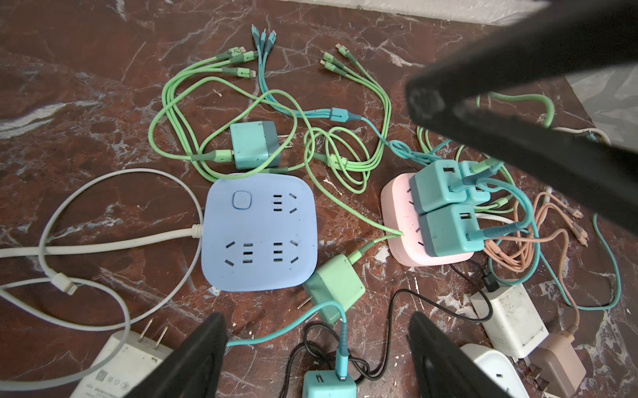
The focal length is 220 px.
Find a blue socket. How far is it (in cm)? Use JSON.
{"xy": [258, 234], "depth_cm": 19.6}
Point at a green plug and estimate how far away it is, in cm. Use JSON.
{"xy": [335, 286], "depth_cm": 20.3}
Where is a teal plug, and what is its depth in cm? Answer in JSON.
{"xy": [253, 144], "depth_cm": 22.4}
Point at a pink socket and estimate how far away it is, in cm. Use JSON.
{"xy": [397, 221], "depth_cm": 23.7}
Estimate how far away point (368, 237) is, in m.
0.26
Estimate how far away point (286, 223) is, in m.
0.20
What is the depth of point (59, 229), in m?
0.19
